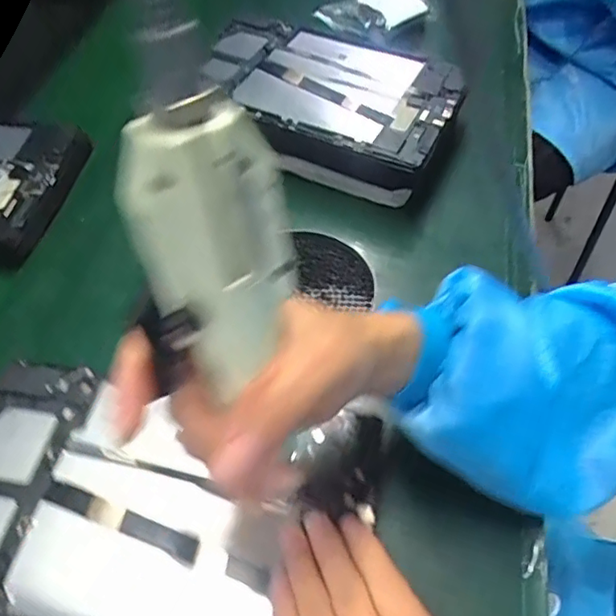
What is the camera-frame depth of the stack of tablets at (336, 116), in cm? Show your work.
Opposite edges: (206, 63), (447, 144)
Physical size across the line of sight ≈ 22.9 cm
Size in the image = √((447 − 206)² + (144 − 63)²) = 254 px
Focal length ≈ 570 px
Distance from the camera = focal length × physical size / size in the image = 570 × 22.9 / 254 = 51.4 cm
